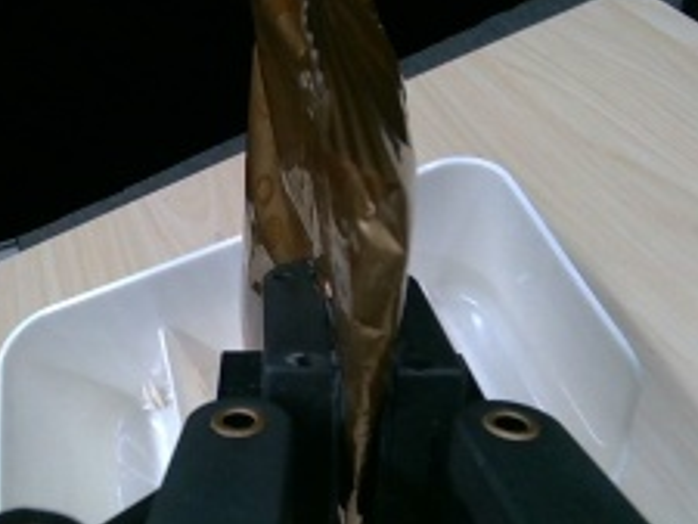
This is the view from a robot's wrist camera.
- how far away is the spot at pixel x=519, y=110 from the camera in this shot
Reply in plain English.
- About 453 millimetres from the camera.
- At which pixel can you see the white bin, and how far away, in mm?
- x=553, y=299, 285 millimetres
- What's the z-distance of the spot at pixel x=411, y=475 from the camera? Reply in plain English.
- 82 millimetres from the camera.
